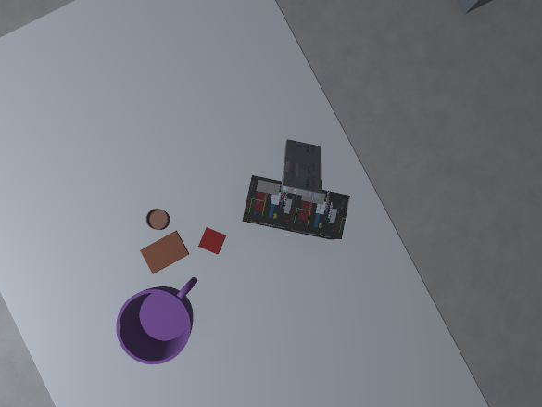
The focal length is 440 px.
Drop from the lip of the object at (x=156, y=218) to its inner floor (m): 0.022 meters
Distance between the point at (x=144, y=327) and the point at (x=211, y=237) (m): 0.173 meters
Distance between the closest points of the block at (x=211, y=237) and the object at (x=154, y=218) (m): 0.057 meters
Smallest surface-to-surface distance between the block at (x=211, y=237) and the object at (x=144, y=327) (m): 0.043 meters
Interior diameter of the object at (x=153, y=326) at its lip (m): 0.089 meters
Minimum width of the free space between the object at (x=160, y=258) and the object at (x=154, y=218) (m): 0.011 meters
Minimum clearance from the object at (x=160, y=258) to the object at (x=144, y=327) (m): 0.021 meters
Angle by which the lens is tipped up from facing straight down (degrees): 7°
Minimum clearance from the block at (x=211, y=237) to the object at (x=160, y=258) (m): 0.020 meters
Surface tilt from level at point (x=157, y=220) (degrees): 0°
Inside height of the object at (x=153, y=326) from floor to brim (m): 0.095 meters
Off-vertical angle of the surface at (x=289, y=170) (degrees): 41°
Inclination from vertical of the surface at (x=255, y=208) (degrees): 90°
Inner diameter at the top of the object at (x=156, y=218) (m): 0.030 meters
